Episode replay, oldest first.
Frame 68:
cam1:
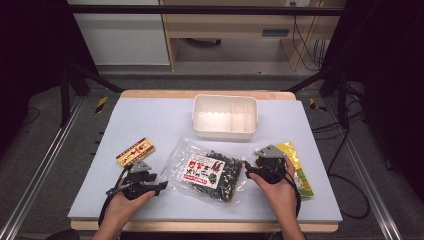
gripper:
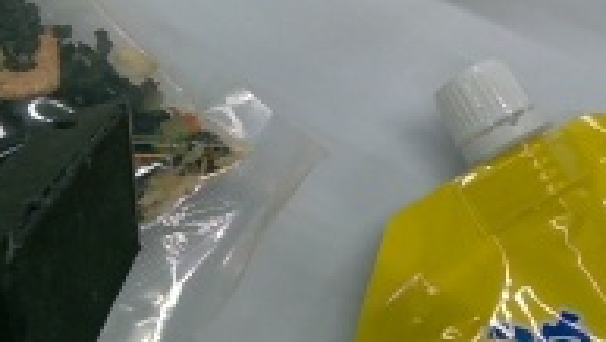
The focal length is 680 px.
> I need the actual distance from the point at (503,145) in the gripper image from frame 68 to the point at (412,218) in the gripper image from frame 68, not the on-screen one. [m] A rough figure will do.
0.03
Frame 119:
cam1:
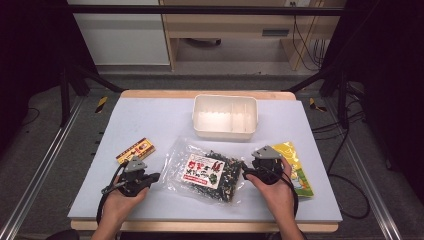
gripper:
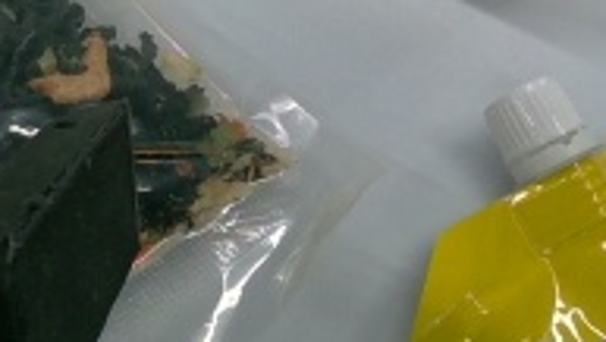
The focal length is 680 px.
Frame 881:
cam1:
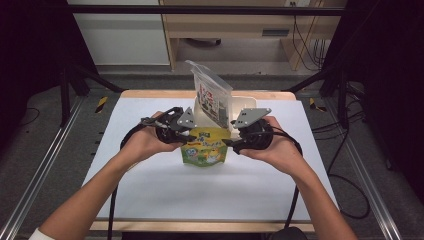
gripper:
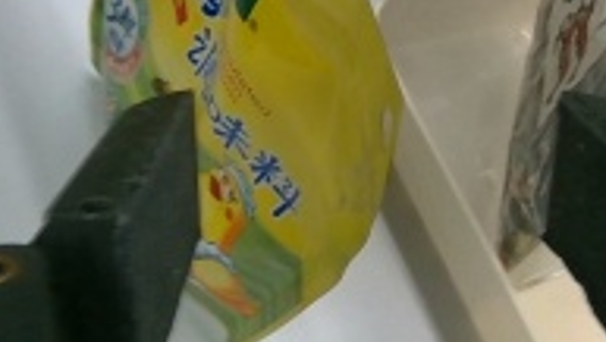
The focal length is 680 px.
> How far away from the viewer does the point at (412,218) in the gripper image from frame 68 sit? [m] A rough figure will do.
0.15
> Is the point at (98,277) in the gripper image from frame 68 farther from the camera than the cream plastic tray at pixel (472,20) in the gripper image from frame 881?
no
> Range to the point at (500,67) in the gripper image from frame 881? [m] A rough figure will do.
0.37
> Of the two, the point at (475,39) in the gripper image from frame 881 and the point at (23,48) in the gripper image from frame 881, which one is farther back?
point at (475,39) in the gripper image from frame 881
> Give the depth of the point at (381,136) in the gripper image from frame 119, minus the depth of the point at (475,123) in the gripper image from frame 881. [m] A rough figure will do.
-0.18
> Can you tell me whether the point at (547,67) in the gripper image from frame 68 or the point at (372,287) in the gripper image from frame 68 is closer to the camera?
point at (372,287) in the gripper image from frame 68
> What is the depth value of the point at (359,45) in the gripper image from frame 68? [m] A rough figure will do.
0.18
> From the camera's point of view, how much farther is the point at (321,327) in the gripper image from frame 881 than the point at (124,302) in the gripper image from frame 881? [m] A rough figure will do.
0.21
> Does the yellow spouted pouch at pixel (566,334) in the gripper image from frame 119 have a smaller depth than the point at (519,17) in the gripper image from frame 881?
yes
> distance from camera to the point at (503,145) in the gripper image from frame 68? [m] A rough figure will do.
0.15
